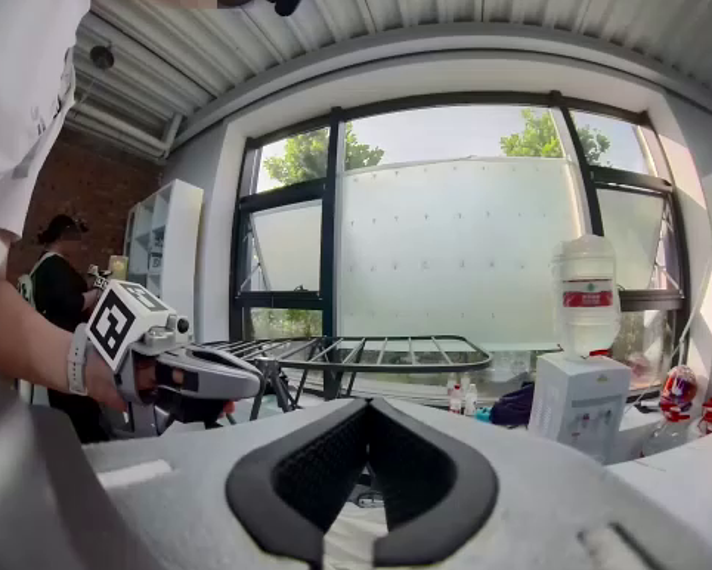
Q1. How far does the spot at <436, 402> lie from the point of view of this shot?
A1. Roughly 122.2cm from the viewpoint.

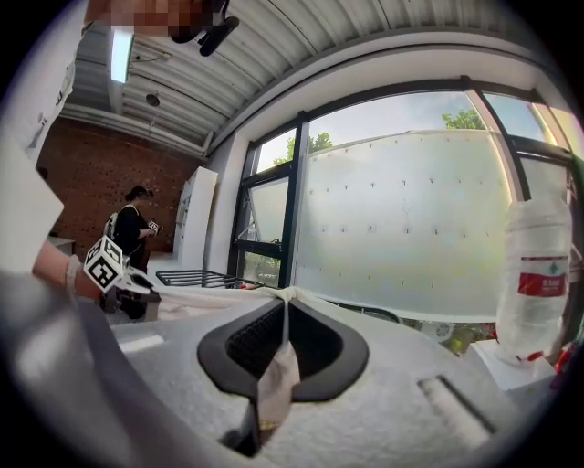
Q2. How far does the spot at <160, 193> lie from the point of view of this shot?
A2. Roughly 179.0cm from the viewpoint.

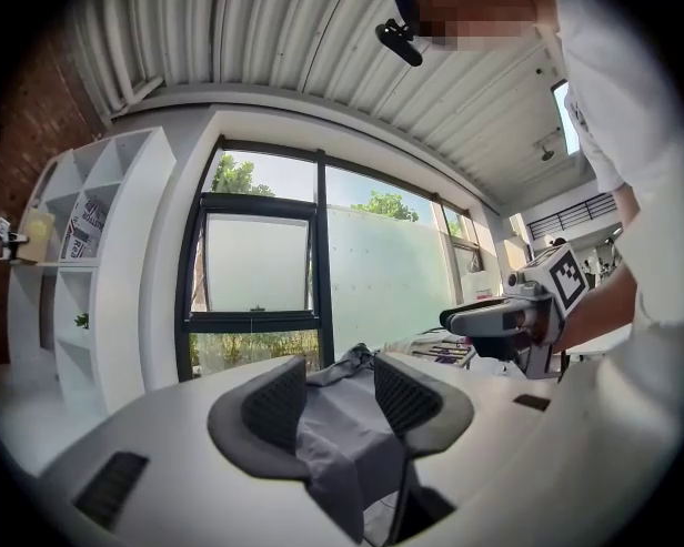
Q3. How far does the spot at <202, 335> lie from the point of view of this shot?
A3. Roughly 86.0cm from the viewpoint.

